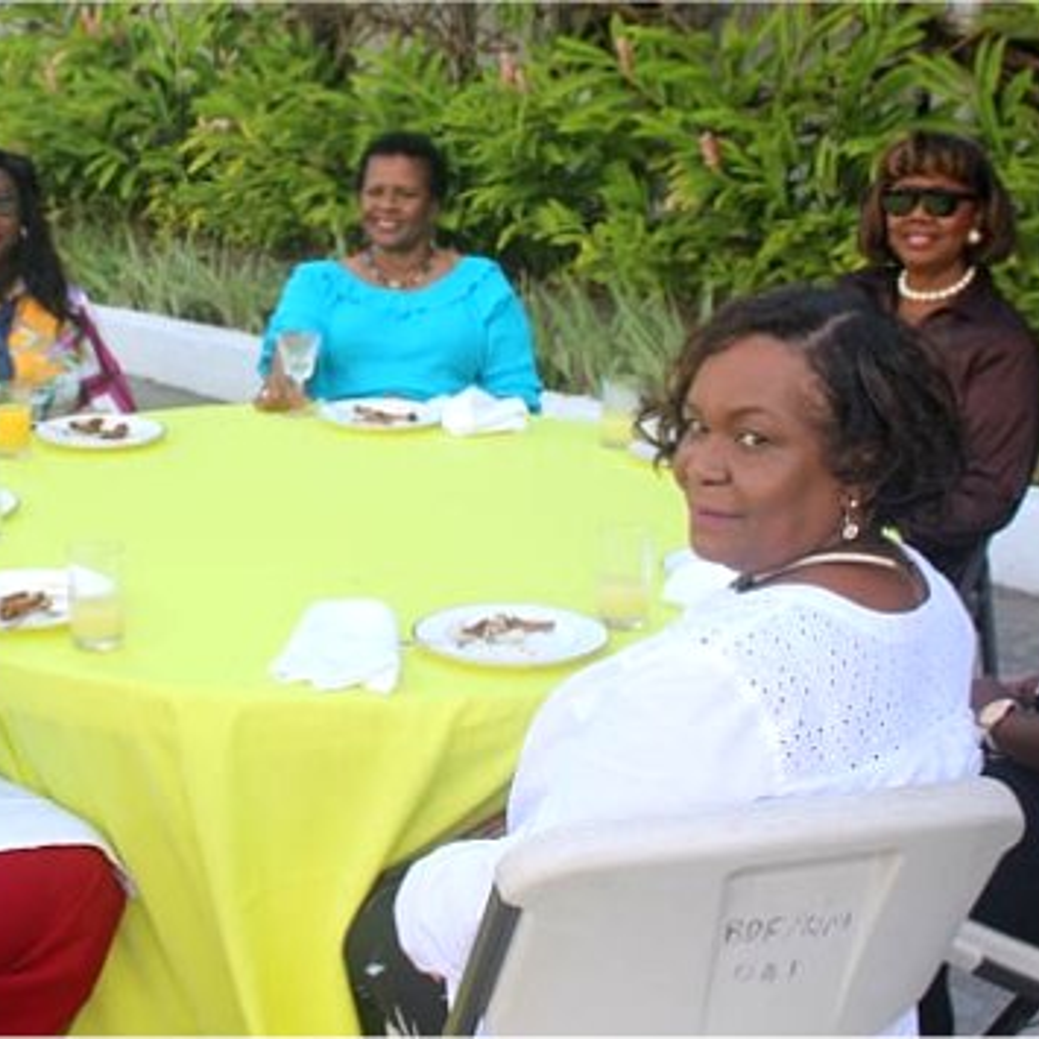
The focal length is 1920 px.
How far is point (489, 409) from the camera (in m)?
3.852
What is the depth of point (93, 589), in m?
2.543
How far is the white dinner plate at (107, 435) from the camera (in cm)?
375.5
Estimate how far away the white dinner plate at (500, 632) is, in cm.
254.7
